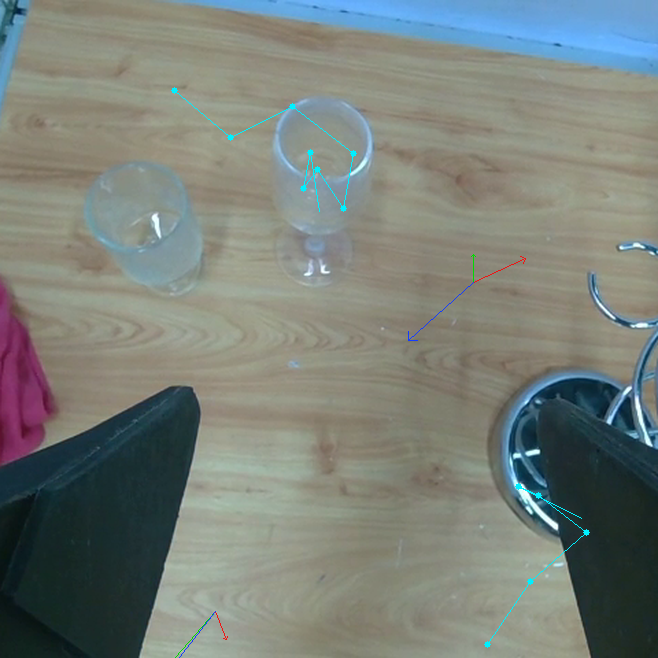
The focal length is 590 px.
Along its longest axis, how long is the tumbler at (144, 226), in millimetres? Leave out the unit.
105
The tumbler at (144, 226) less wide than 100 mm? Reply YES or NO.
YES
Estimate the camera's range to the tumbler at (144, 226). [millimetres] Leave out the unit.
476
